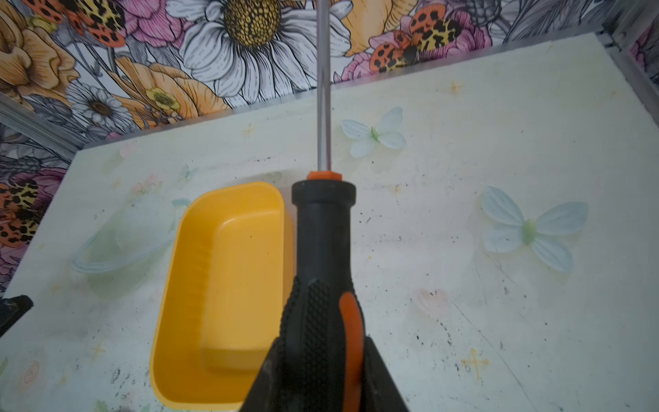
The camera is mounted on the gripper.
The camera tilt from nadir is 29 deg.
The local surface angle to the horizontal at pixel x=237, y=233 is 2 deg.
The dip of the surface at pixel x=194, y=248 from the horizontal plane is 86 deg.
